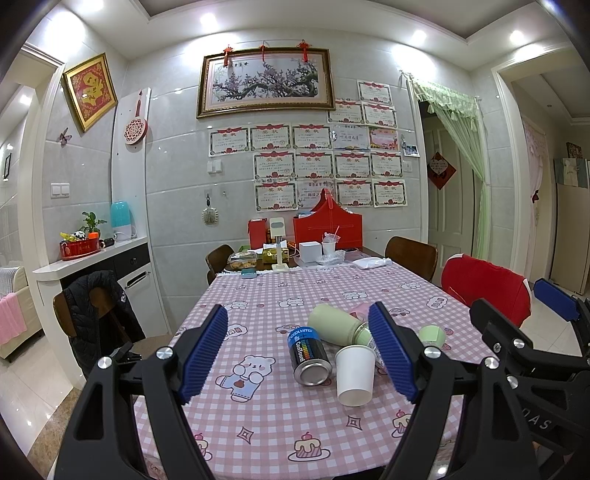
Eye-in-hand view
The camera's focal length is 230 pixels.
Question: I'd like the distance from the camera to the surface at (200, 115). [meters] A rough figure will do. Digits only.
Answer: 1.30

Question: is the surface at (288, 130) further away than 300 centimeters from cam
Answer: no

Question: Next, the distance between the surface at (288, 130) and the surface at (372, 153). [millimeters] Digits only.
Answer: 619

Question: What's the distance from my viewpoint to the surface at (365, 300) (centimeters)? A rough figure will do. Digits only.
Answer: 67

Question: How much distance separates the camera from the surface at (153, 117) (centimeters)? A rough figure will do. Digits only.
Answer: 127

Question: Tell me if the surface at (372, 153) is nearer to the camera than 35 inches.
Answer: no

